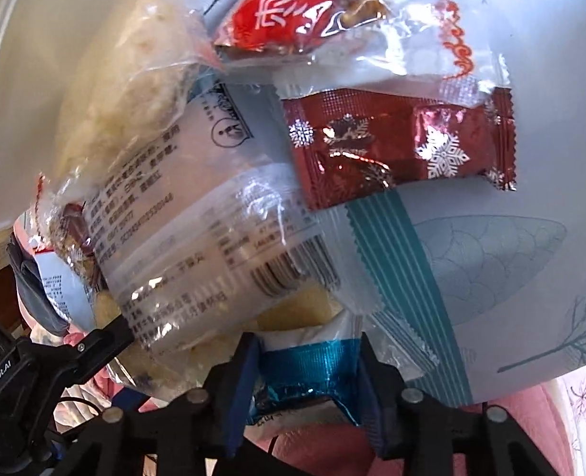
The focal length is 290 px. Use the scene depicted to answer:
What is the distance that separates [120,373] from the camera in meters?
0.14

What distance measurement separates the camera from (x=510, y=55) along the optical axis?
0.07 m

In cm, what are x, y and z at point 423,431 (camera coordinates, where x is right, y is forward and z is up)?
(3.3, 5.7, -4.9)

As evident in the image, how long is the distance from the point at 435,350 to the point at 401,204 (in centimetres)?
8.1

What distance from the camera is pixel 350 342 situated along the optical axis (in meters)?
0.11

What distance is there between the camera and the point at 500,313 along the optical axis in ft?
0.35

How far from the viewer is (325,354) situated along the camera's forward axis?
10.1 centimetres

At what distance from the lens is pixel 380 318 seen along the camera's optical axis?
0.422ft

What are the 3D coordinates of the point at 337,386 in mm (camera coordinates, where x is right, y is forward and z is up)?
(16, 98, -55)

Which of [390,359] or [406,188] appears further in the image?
[390,359]

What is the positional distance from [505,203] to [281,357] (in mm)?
105

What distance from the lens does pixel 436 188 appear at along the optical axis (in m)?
0.10

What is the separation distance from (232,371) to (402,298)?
0.265 feet

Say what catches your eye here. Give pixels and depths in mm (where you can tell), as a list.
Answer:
- translucent printed packet (207, 231)
- blue foil packet (308, 364): 101 mm
- dark red snowflake packet (402, 145)

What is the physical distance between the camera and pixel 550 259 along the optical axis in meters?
0.09

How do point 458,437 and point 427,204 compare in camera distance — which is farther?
point 427,204

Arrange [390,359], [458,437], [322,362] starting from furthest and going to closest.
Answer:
[390,359], [322,362], [458,437]

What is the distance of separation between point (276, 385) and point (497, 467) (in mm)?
83
